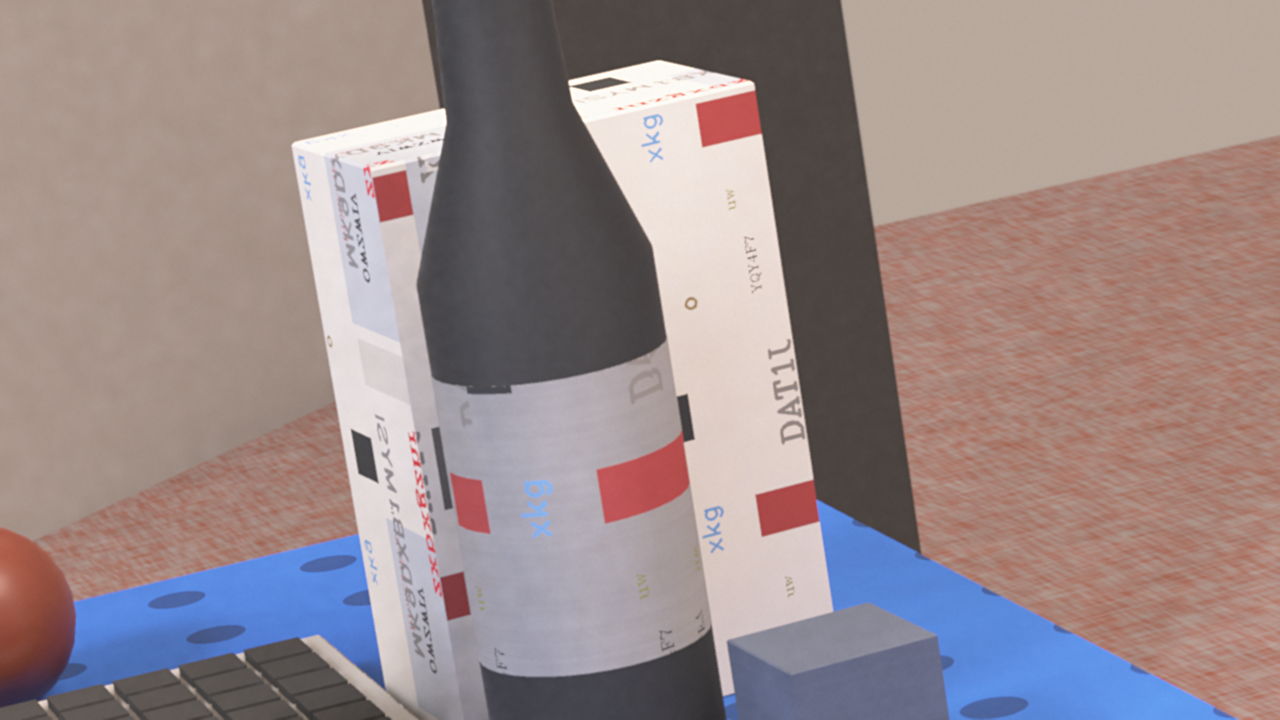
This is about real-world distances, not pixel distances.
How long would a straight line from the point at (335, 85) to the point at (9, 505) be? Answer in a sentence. A string stretched from the point at (335, 85) to the point at (9, 505) would measure 0.74 metres.
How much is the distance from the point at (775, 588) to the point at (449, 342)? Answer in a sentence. The vector from the point at (775, 588) to the point at (449, 342) has a length of 0.15 metres.
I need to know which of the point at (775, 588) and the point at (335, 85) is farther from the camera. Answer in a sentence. Of the point at (775, 588) and the point at (335, 85), the one with the larger depth is the point at (335, 85).
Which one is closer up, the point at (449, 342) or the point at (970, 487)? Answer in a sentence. Depth-wise, of the point at (449, 342) and the point at (970, 487), the nearer is the point at (449, 342).
